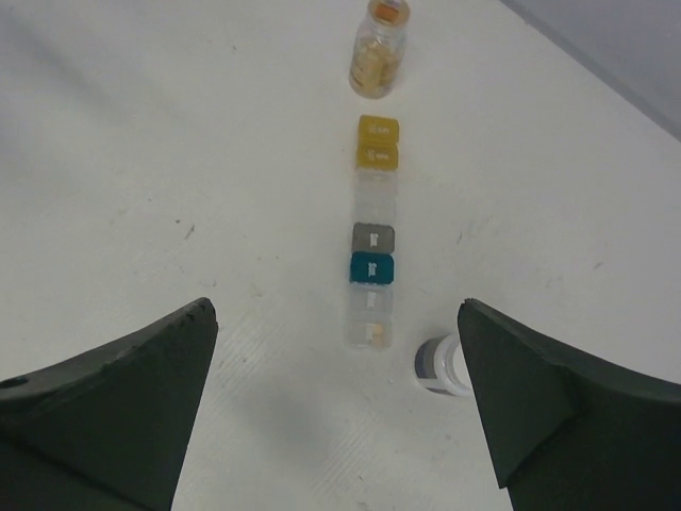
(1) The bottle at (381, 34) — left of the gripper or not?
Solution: No.
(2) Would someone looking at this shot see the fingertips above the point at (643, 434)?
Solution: Yes.
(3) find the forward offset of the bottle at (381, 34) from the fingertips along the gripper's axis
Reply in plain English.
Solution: Projected onto the approach axis, the distance from the fingertips to the bottle at (381, 34) comes to 315 mm.
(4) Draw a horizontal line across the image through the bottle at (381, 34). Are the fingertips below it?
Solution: Yes.
